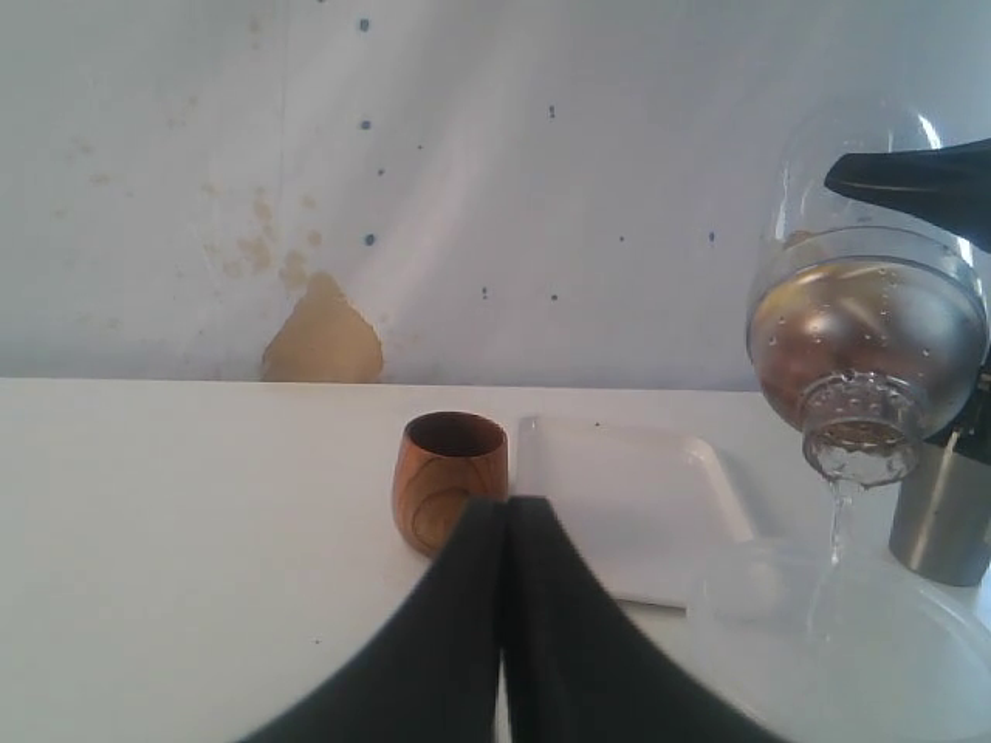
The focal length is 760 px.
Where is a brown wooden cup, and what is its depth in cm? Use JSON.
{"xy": [449, 482], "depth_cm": 39.6}
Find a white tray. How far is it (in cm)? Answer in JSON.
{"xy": [651, 496], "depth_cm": 50.1}
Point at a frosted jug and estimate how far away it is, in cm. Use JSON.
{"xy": [867, 619], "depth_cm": 40.0}
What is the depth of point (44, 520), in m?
0.42
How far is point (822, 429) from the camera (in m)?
0.28
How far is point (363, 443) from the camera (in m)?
0.54
